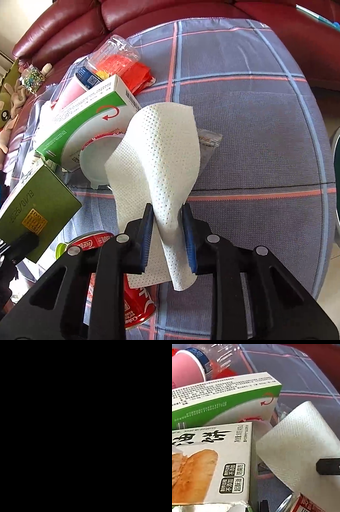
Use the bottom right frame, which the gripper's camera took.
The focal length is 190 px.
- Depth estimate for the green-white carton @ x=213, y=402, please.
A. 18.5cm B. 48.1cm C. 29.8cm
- A.
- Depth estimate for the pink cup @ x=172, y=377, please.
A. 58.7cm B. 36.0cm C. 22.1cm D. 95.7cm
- C.
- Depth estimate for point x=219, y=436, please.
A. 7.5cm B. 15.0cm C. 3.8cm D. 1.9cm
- B.
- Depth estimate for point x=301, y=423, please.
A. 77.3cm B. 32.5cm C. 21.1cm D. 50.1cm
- C.
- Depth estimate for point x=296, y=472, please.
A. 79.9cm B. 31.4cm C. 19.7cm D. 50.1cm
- C.
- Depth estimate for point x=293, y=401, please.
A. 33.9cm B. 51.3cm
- A.
